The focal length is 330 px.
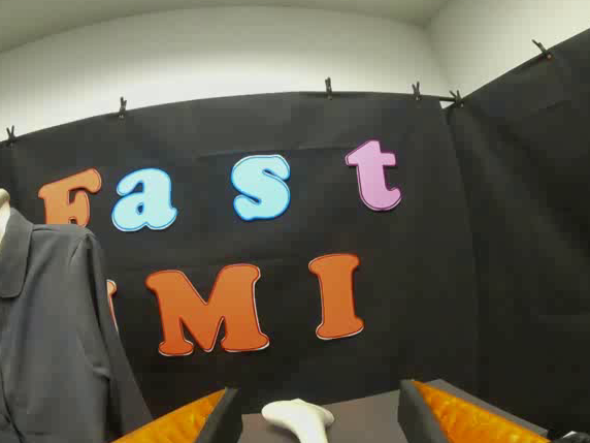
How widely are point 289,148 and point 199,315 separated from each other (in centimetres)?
75.8

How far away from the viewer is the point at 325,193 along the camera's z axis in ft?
3.950

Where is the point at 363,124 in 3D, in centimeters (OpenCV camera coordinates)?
(27.9, -46.8, 131.4)

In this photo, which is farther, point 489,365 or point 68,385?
point 489,365

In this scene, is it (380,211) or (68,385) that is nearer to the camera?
(68,385)

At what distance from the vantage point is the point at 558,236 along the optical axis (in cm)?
87.8

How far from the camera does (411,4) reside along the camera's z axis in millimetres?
1578

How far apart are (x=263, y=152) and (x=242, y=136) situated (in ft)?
0.359

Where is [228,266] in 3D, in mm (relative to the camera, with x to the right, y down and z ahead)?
(-223, 170, 1083)

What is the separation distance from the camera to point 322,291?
1122 millimetres

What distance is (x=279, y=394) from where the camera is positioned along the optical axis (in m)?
1.005

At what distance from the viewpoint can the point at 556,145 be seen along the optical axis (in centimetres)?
86.4

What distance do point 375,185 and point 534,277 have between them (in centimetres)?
73.2

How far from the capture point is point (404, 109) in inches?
54.16

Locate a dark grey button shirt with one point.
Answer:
(23,345)

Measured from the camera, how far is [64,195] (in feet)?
3.355

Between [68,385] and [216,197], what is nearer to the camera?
[68,385]

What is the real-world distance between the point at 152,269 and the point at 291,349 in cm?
56.7
